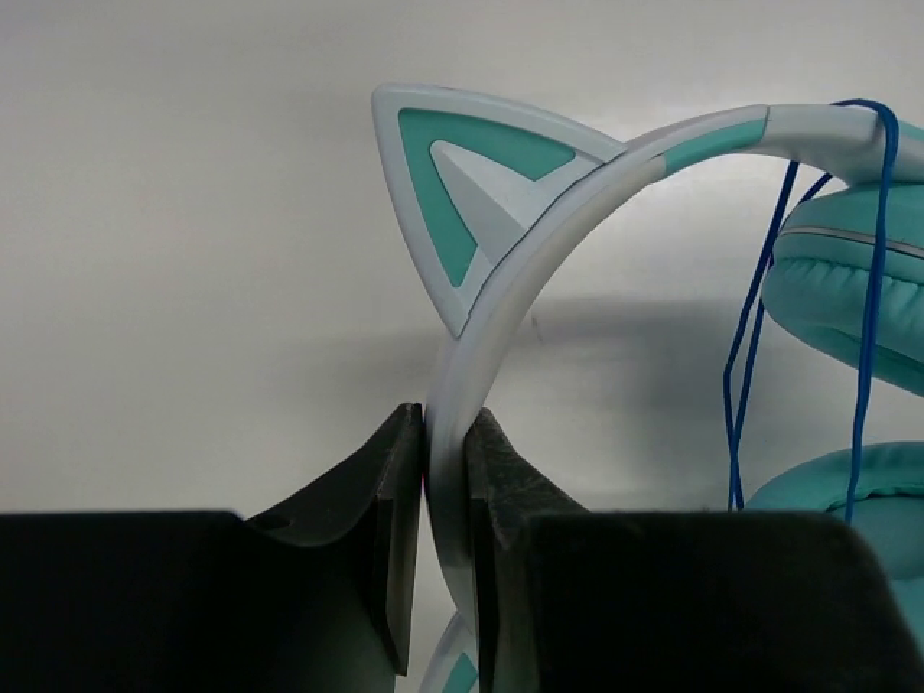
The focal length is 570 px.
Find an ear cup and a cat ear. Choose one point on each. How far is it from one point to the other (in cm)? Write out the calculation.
Ear cup: pixel (816, 280), depth ≈ 13.5 cm
Cat ear: pixel (477, 165), depth ≈ 11.4 cm
Offset across the image ≈ 8.5 cm
Depth offset = 13.5 - 11.4 = 2.1 cm
Distance = √(offset across the image² + depth offset²) = √(8.5² + 2.1²) = 8.8 cm
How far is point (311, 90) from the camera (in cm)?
26.1
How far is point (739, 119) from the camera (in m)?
0.115
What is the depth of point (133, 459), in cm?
26.5
